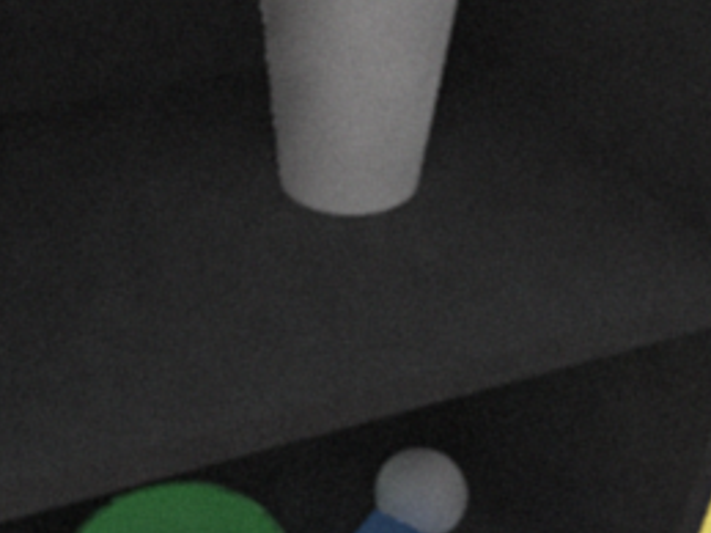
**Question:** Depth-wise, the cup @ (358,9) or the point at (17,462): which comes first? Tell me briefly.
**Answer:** The point at (17,462).

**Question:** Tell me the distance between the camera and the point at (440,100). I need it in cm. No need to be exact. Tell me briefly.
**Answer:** Estimated at 47 centimetres.

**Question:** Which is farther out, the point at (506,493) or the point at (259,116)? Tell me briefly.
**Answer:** The point at (506,493) is the farther one.

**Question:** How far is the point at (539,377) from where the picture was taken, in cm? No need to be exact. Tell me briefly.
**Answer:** 51 centimetres, roughly.

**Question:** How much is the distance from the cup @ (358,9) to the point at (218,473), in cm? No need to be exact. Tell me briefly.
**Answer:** The distance is about 29 centimetres.

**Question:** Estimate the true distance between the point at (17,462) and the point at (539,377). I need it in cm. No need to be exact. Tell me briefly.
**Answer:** roughly 28 centimetres

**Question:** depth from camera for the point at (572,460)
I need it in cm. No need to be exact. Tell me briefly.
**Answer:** 50 centimetres or so.

